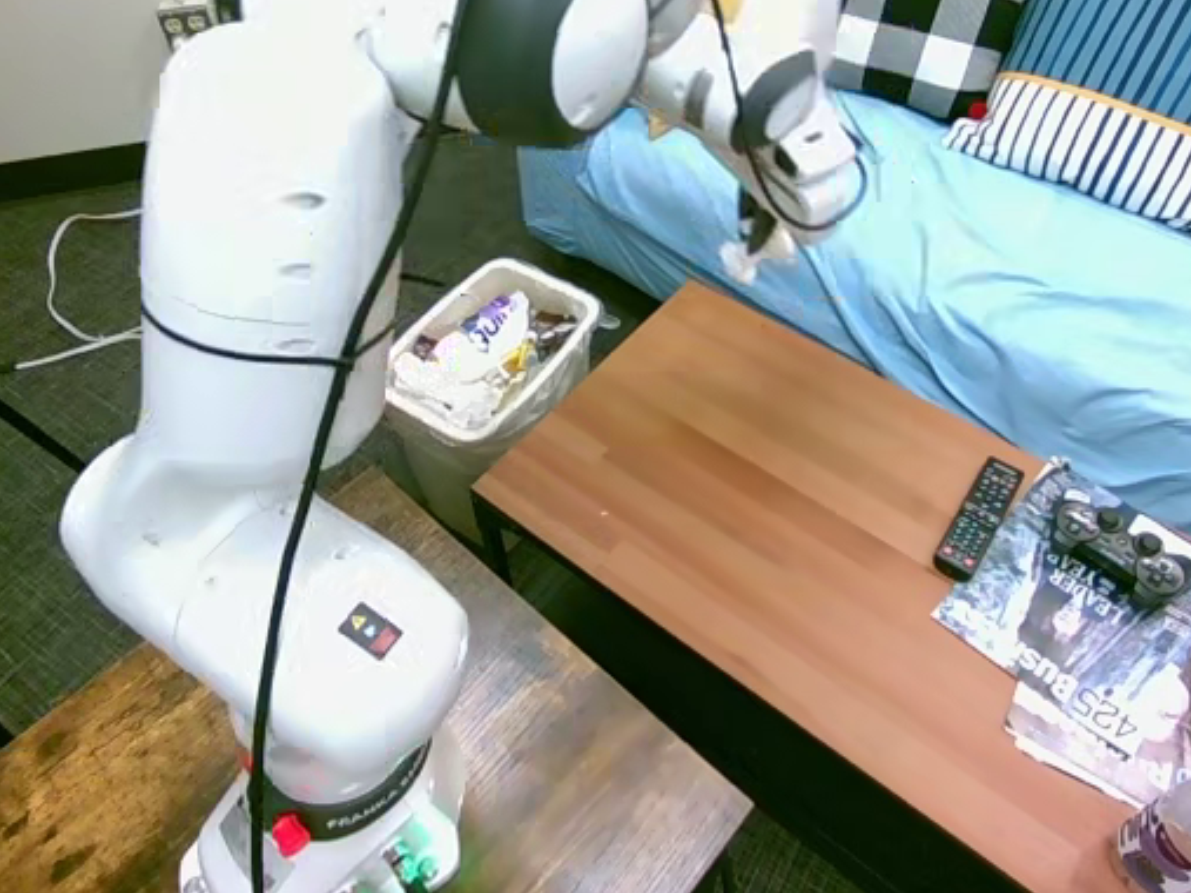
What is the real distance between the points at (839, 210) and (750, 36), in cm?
20.7
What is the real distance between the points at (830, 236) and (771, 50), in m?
0.221
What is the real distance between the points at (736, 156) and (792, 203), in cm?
9.4
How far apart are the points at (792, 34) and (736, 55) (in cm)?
5.2
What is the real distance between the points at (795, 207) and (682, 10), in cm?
39.2
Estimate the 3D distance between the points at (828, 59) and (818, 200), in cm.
12.7
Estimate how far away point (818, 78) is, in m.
0.784
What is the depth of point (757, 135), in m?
0.761
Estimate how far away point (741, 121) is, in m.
0.750
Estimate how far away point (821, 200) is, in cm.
86.4
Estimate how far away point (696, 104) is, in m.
0.767
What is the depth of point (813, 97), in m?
0.791
